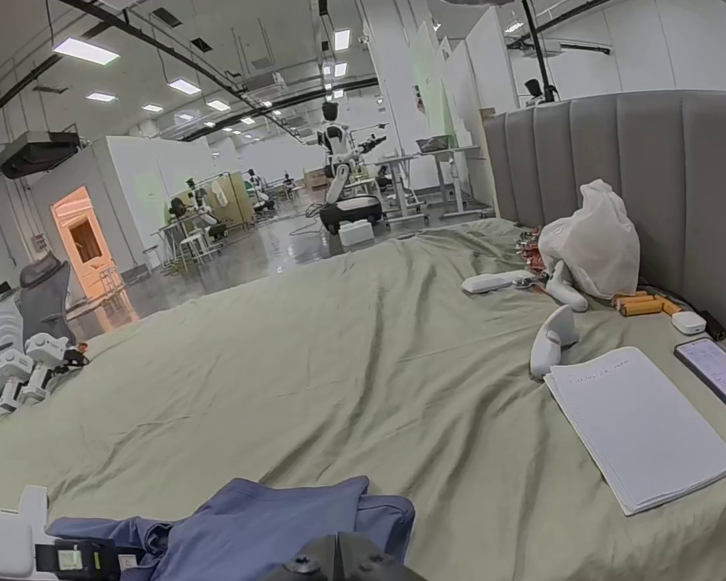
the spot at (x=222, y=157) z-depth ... 7.090 meters
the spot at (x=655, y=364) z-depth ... 0.382 meters
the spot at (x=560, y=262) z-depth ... 0.622 meters
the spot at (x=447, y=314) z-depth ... 0.638 meters
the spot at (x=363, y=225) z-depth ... 3.630 meters
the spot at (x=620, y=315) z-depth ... 0.518 meters
